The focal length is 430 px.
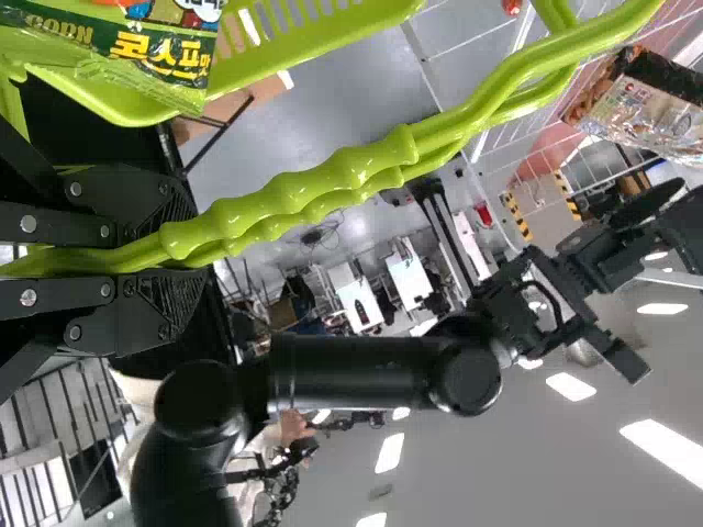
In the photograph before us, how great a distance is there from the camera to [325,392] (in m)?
0.421

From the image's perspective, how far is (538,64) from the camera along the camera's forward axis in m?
0.160

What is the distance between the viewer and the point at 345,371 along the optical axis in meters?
0.424

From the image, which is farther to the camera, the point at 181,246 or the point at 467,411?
the point at 467,411

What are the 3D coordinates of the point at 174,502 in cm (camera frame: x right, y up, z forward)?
(-16.3, -22.5, 39.5)

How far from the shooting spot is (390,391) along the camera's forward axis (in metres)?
0.430

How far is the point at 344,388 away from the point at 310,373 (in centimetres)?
3.6

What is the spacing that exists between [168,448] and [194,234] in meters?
0.323

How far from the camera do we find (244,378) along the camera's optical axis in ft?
1.370

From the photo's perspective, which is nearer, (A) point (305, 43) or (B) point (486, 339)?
(A) point (305, 43)

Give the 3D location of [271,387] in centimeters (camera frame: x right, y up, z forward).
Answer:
(-7.6, -12.3, 41.4)

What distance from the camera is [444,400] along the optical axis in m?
0.421

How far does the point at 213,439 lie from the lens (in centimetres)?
38.9

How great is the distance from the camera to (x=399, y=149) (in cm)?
15.8

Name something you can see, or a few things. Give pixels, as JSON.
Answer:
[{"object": "snack bag", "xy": [158, 53]}]

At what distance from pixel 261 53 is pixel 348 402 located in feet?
1.057

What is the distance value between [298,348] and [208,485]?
0.153m
